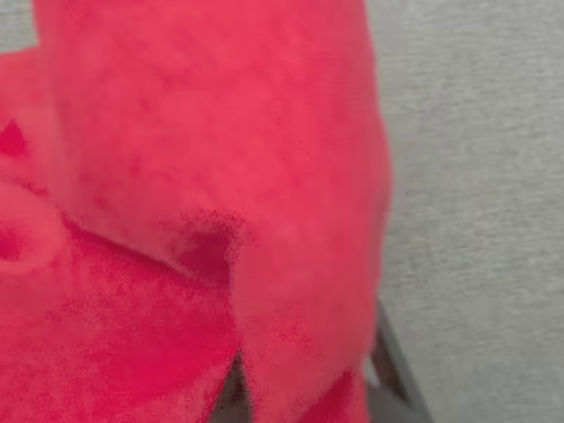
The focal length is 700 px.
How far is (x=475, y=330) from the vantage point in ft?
0.623

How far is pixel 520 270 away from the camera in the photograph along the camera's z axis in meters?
0.196

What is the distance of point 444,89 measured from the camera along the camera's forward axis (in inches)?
8.61

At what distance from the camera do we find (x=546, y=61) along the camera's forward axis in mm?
224

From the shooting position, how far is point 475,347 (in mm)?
188

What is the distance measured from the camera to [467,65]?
8.77 inches

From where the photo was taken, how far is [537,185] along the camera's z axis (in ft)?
0.677
